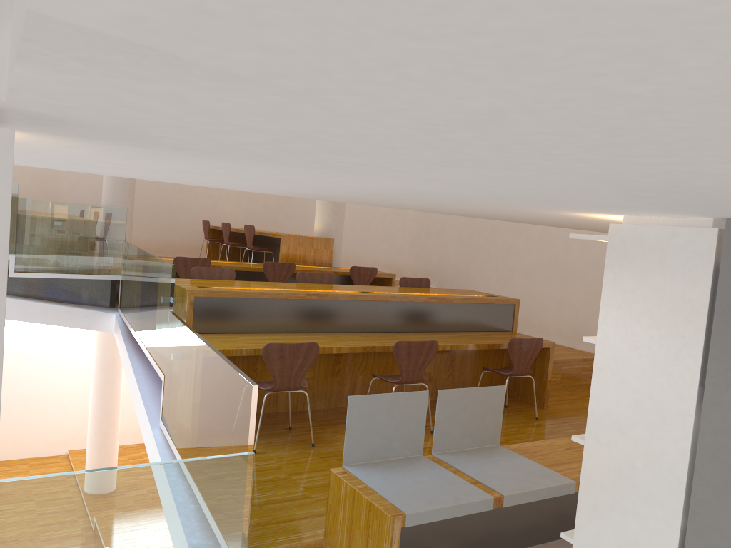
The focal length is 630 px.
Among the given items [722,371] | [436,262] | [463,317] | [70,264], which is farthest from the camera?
[436,262]

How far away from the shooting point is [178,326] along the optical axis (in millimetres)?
4040

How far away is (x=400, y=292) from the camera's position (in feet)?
18.6

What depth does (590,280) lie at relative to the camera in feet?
23.3

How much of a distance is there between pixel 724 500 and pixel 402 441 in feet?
5.41

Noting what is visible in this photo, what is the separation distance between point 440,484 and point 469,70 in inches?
103

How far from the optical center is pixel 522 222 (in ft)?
10.8

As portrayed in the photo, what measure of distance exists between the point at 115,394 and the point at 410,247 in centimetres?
490

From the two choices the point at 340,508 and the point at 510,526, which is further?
the point at 510,526

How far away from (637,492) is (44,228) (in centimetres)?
647

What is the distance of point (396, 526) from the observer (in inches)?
97.3

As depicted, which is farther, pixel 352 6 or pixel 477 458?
pixel 477 458

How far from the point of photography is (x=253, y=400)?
264cm

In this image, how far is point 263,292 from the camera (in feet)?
15.4

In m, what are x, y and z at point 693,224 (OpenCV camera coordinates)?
(0.92, -0.14, 1.77)

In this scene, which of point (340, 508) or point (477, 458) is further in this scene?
point (477, 458)

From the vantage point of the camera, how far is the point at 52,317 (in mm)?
6776

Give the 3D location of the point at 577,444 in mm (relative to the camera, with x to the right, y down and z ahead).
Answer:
(1202, 968, 3584)

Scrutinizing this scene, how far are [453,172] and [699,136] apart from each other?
1.83ft

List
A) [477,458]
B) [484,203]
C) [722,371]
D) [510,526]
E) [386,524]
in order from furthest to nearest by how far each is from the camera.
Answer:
[510,526]
[477,458]
[386,524]
[484,203]
[722,371]

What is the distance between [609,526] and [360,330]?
3.35 meters

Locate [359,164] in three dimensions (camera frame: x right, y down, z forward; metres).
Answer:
(-0.01, -0.20, 1.15)

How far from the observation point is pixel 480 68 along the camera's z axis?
1.46 ft
